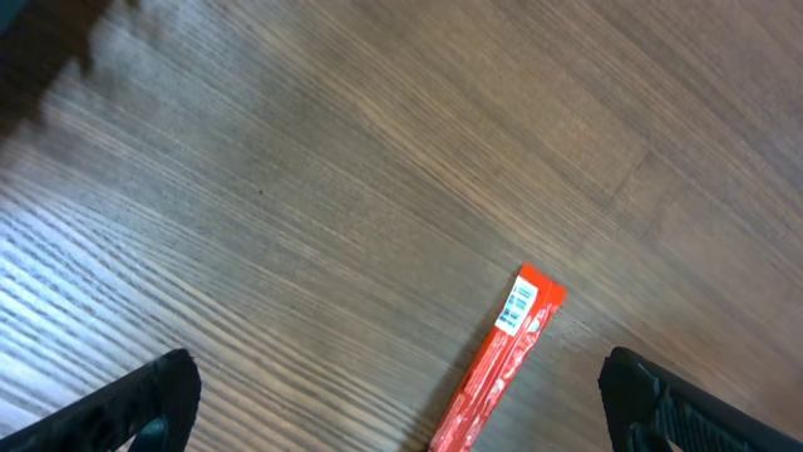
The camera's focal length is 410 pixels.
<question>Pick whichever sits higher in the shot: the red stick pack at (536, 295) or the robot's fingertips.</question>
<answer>In the shot, the red stick pack at (536, 295) appears higher than the robot's fingertips.</answer>
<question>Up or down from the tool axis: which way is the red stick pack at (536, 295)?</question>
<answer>Go down.</answer>
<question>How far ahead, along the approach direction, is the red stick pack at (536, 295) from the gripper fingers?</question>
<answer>Around 138 mm forward.</answer>
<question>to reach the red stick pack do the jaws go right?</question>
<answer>Yes</answer>
